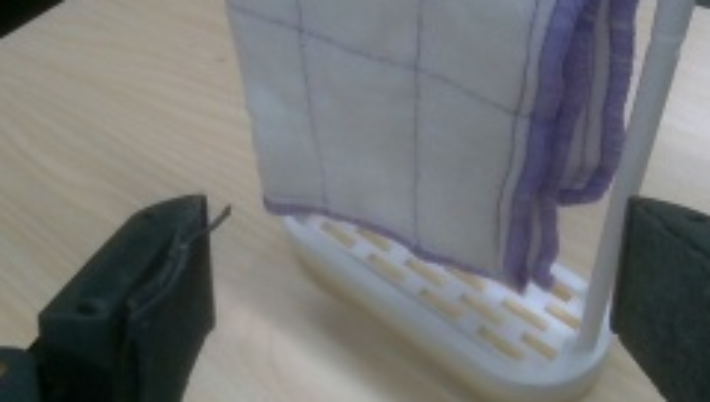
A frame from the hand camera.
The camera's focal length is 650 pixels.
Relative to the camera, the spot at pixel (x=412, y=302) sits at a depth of 10.6 inches.
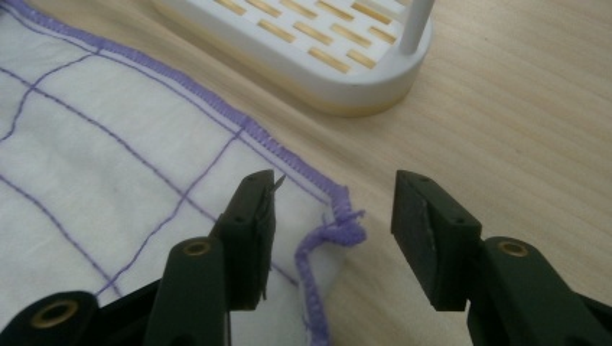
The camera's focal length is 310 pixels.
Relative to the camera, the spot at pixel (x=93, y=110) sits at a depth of 6.2 inches.
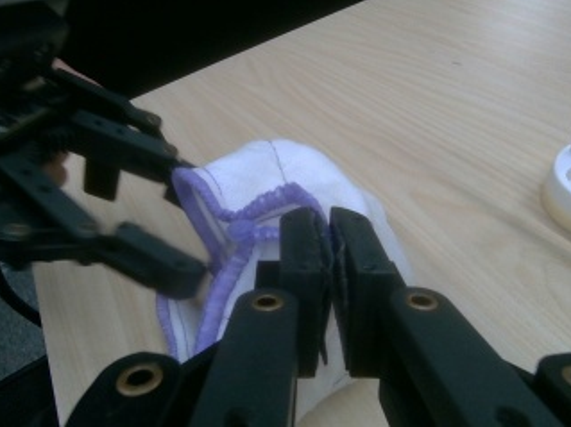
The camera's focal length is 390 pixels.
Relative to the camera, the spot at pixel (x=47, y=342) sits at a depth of 8.9 inches.
